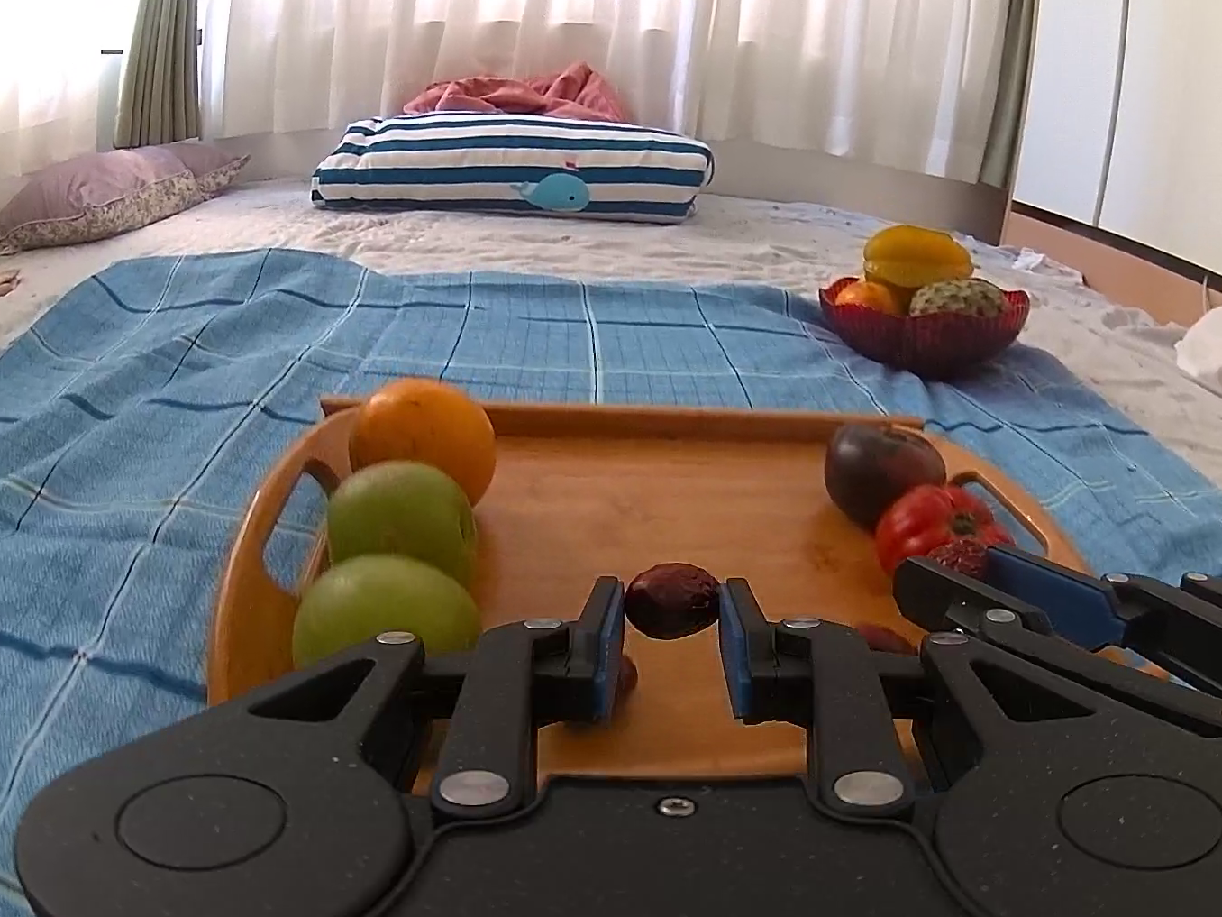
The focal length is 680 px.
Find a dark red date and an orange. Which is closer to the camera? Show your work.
Dark red date: pixel (672, 600), depth ≈ 15.0 cm
Orange: pixel (423, 435), depth ≈ 25.5 cm
Compare the depths: 15.0 < 25.5
Closer to the camera: dark red date
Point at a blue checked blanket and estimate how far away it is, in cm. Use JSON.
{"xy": [184, 368], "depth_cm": 39.7}
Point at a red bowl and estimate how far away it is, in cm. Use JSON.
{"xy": [923, 327], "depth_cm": 56.9}
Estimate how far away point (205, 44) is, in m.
1.20
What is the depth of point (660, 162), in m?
1.09
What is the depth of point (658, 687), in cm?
22.5
